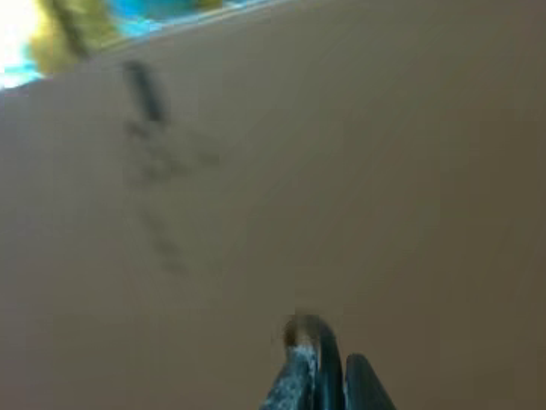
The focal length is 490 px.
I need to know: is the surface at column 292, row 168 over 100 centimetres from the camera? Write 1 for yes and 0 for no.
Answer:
0
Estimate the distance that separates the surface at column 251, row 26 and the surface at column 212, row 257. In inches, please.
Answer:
10.0 inches
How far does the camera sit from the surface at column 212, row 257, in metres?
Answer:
It's roughly 0.569 metres from the lens.
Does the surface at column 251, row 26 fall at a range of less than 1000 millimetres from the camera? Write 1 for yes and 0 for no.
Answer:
1
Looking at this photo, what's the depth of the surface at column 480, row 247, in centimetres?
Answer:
I'd estimate 57.0 centimetres.
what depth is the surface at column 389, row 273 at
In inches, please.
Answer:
The surface at column 389, row 273 sits about 22.7 inches away.
